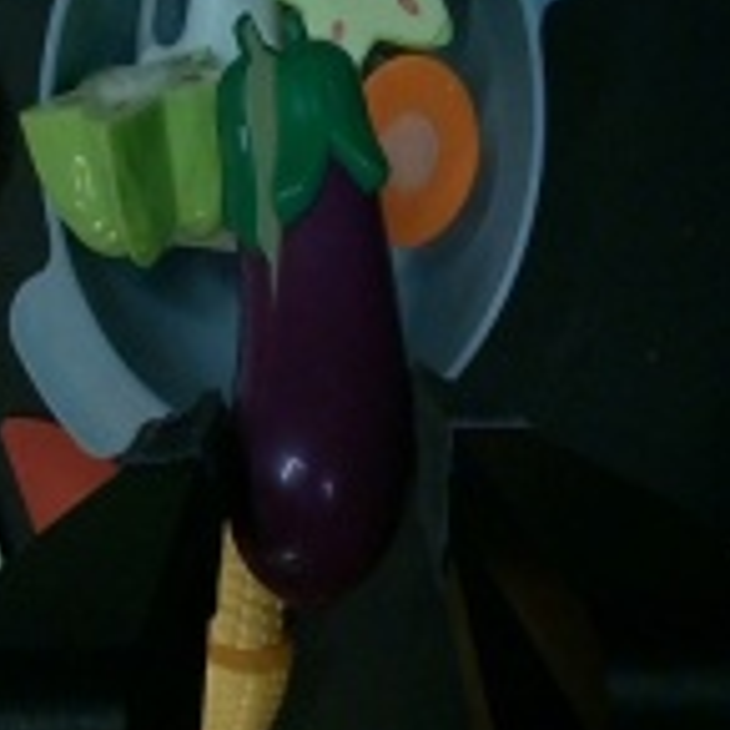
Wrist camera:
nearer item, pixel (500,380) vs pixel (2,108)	Pixel (2,108).
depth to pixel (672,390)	28.8 centimeters.
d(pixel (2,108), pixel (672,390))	23.4 centimeters.
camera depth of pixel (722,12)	26.5 centimeters.
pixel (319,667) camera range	29.3 centimeters.
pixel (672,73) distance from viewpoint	26.6 centimeters.
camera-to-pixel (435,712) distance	30.2 centimeters.
